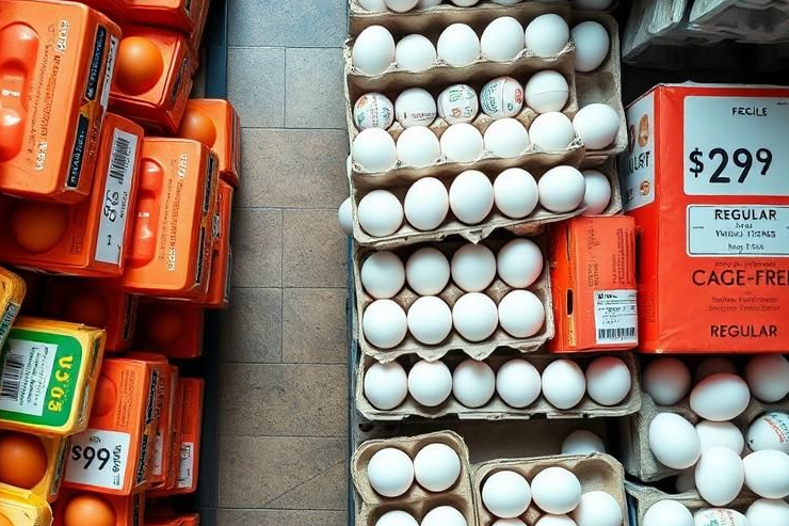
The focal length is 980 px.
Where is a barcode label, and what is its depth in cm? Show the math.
Position in the image: (116, 198)
Edge pixels: (107, 261), (126, 131)
Apparent size = √((126 − 107)² + (261 − 131)²) = 131 px
Real size ≈ 11.4 cm
Distance from the camera = focal length × real size ÷ apparent size = 980 × 11.4 ÷ 131 = 85.3 cm
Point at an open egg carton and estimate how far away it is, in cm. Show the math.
Position in the image: (495, 399)
Edge pixels: (357, 397), (639, 391)
Apparent size = √((639 − 357)² + (397 − 391)²) = 282 px
Real size ≈ 26.0 cm
Distance from the camera = focal length × real size ÷ apparent size = 980 × 26.0 ÷ 282 = 90.4 cm
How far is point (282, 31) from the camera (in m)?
1.081
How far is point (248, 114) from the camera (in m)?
1.080
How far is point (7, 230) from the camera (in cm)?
83.7
